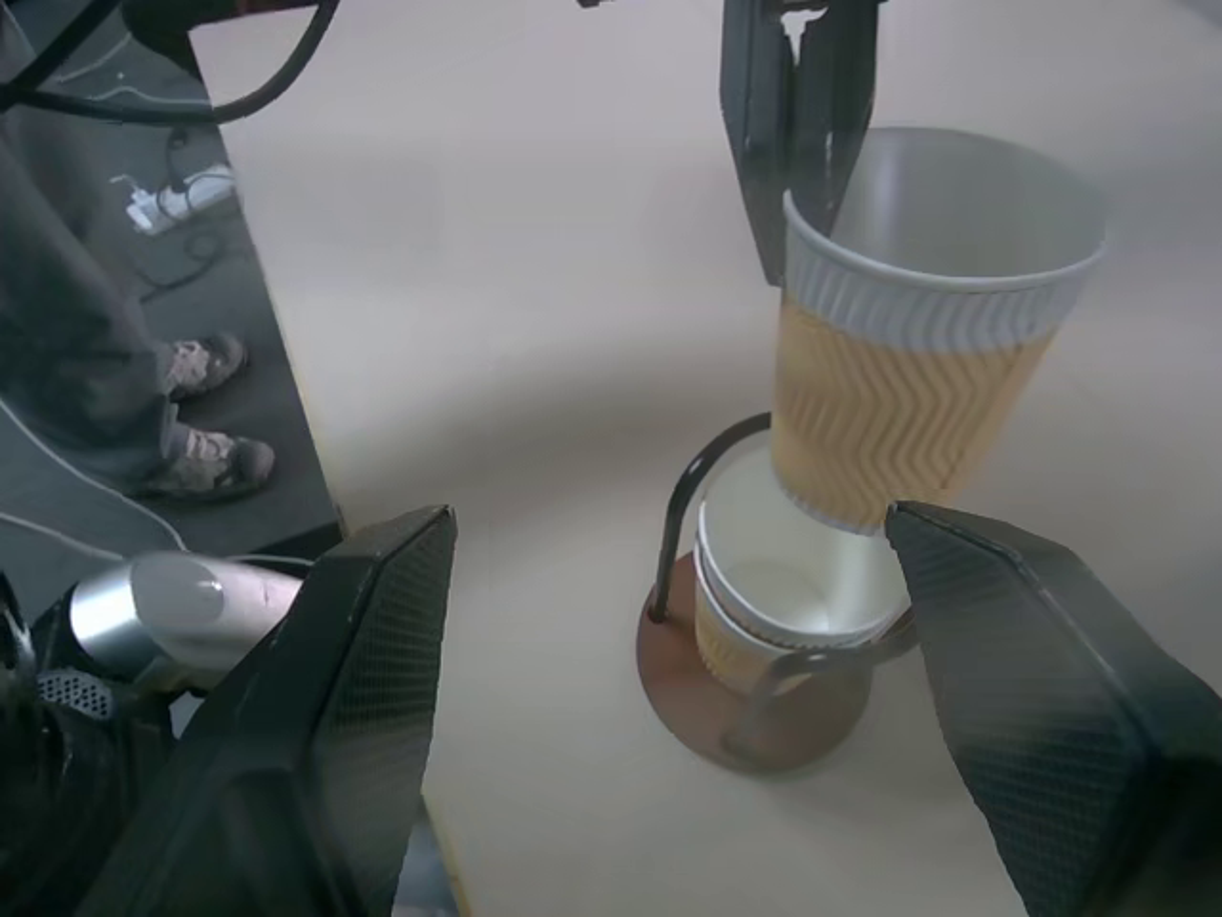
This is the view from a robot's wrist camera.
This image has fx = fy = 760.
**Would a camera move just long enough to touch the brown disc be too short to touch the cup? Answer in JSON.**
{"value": "no"}

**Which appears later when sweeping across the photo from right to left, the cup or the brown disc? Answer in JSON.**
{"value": "the brown disc"}

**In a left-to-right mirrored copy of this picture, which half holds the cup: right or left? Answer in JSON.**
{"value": "left"}

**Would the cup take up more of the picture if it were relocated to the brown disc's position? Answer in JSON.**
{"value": "no"}

